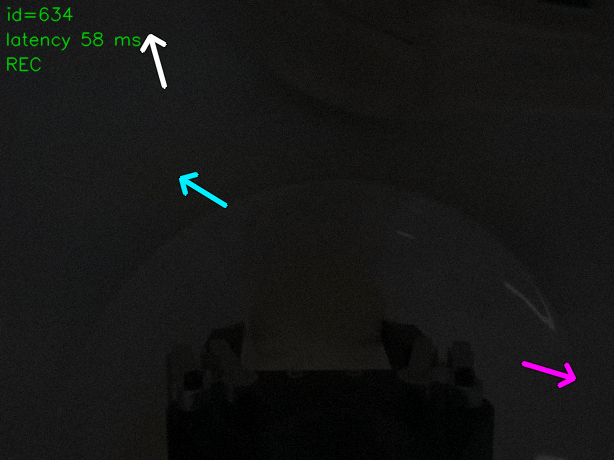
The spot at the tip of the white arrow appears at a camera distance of 9.9 in.
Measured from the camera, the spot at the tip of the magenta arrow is 10.3 in away.
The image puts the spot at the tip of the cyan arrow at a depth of 9.8 in.
